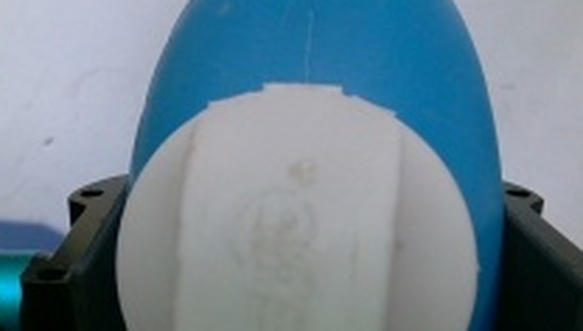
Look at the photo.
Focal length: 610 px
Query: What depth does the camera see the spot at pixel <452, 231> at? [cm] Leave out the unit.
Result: 7.2
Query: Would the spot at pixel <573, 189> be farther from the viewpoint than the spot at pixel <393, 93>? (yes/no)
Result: yes
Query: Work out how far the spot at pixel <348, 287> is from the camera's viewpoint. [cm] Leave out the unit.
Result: 6.0
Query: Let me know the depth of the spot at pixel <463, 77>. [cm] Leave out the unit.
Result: 9.1
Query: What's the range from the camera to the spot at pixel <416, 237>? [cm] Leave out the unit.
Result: 7.0
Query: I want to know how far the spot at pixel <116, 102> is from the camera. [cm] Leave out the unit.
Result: 45.4
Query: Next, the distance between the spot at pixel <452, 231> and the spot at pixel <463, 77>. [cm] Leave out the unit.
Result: 2.9
